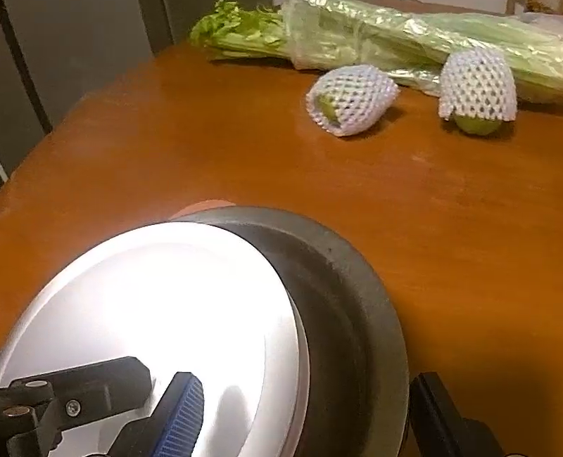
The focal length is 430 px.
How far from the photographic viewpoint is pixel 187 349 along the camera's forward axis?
0.474 ft

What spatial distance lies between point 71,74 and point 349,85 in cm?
93.7

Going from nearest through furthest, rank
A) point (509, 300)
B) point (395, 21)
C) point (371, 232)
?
point (509, 300) < point (371, 232) < point (395, 21)

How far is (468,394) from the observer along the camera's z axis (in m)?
0.171

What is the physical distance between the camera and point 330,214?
0.267 meters

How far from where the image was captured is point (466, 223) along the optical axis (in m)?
0.247

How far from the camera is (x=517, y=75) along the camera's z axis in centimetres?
29.9

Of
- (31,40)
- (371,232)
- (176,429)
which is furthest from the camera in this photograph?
(31,40)

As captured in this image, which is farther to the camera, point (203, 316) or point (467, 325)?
point (467, 325)

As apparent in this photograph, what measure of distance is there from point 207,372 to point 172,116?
1.015 feet

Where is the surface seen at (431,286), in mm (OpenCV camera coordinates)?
(78, 30, 217)

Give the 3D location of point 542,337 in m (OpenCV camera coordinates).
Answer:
(0.130, 0.053, 0.184)

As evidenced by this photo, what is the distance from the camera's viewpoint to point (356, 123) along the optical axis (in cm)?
30.8

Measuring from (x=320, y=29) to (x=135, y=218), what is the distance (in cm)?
23.9

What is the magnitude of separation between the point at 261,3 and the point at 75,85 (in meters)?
0.646

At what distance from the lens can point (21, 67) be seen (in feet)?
3.296

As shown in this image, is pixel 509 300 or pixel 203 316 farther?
pixel 509 300

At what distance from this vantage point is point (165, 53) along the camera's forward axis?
540mm

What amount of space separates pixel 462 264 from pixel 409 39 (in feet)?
0.665

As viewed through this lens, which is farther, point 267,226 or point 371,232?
point 371,232

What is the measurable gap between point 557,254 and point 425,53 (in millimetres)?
200

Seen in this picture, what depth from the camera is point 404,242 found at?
0.242 m

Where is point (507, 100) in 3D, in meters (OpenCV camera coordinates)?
(0.161, -0.097, 0.276)
